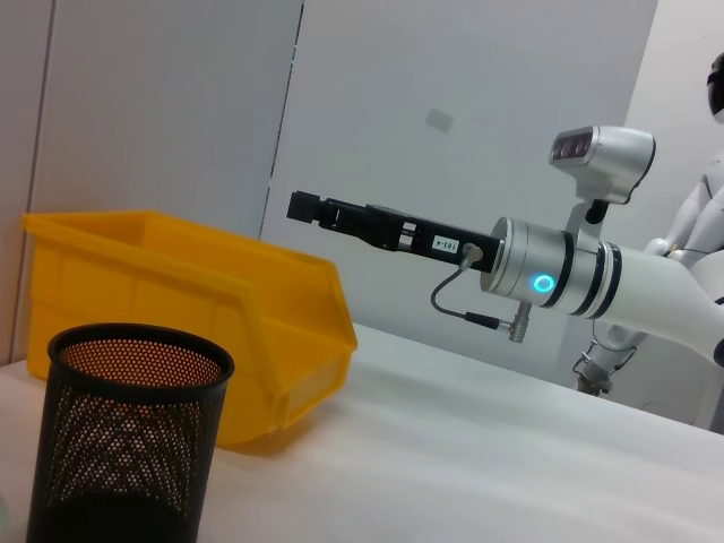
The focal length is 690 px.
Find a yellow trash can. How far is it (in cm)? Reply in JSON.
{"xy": [171, 307], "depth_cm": 45.4}
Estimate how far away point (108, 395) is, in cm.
28.5
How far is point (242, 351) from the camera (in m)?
0.440
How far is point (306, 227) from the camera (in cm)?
88.6
